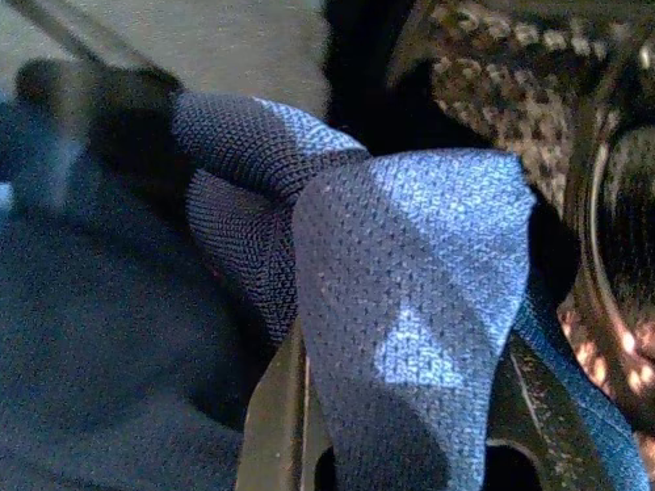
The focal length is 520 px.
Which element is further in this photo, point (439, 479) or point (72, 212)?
point (72, 212)

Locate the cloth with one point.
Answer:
(410, 315)

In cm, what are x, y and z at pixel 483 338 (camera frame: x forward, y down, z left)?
(6.9, 1.3, -2.1)

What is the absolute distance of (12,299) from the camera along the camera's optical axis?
173 mm

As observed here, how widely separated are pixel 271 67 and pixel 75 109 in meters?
0.075

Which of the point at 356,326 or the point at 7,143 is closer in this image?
the point at 356,326

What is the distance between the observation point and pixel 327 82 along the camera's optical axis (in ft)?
0.690

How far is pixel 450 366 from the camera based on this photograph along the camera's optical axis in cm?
6.7

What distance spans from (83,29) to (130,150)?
4.5 cm

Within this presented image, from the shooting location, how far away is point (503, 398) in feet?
0.233

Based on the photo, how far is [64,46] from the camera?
7.10 inches

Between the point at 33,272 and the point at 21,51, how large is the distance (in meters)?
0.076

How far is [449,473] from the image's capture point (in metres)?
0.064

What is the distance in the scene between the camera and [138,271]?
0.182 meters

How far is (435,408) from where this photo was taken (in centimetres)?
6.5

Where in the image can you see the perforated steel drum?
[500, 89]

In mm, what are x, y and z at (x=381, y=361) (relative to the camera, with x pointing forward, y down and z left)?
(66, 15, -7)

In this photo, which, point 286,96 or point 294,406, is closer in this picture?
point 294,406
